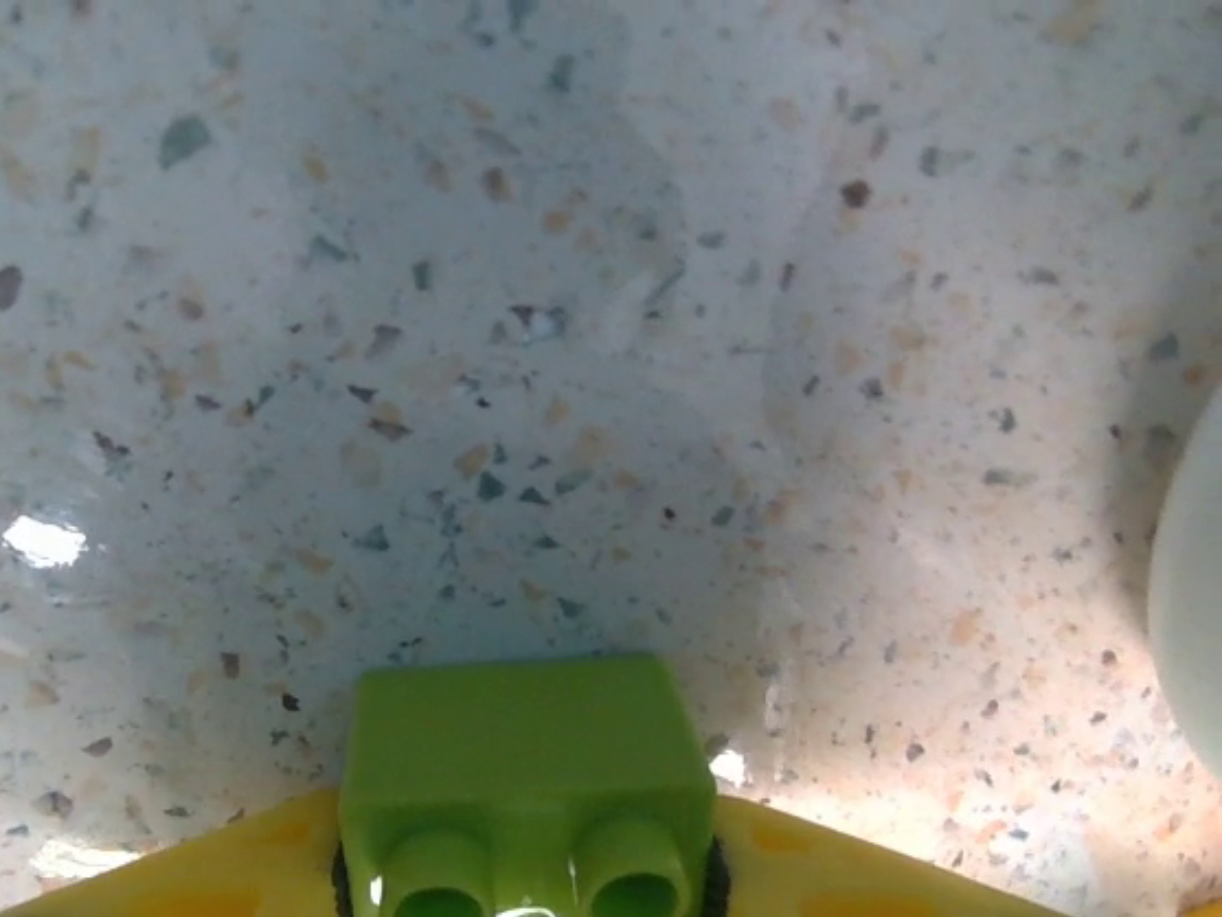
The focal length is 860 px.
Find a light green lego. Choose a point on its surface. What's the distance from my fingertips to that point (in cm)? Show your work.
Where the fingertips would meet: at (531, 839), depth ≈ 9.3 cm
Light green lego: at (527, 801), depth ≈ 7.2 cm
Forward = object depth - fingertip depth = 7.2 - 9.3 = -2.1 cm
Right of the fingertips ≈ -0.1 cm
Down from the fingertips ≈ -1.1 cm
Total distance = √(forward² + right² + down²) = √((-2.1)² + (-0.1)² + (-1.1)²) = 2.4 cm
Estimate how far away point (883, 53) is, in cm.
6.6
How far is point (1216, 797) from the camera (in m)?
0.105
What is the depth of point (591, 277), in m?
0.072
